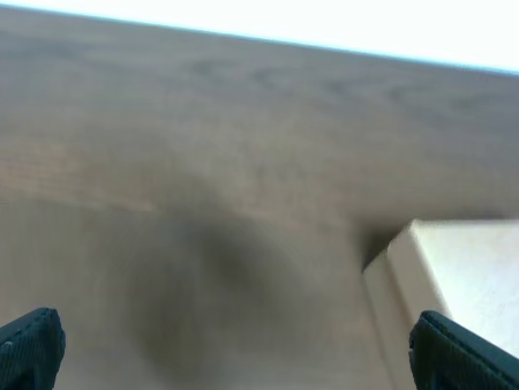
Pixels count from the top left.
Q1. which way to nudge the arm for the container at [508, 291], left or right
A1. right

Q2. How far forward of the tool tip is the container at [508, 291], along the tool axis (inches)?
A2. approximately 5.5 in

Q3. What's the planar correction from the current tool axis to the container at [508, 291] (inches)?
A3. right by 7.8 in / down by 4.1 in

